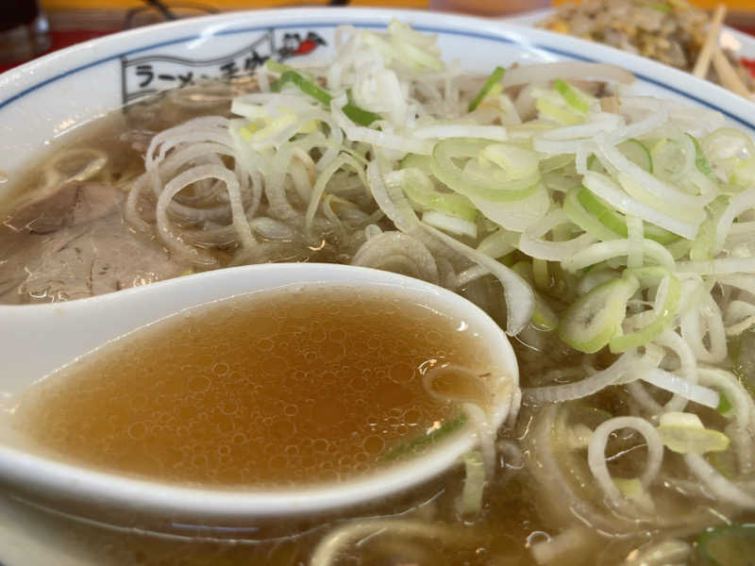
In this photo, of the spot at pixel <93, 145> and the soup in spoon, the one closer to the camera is the soup in spoon.
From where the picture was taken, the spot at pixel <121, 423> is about 12.8 cm away.
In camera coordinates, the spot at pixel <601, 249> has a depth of 13.8 cm.
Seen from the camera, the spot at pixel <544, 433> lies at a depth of 13.2 cm.
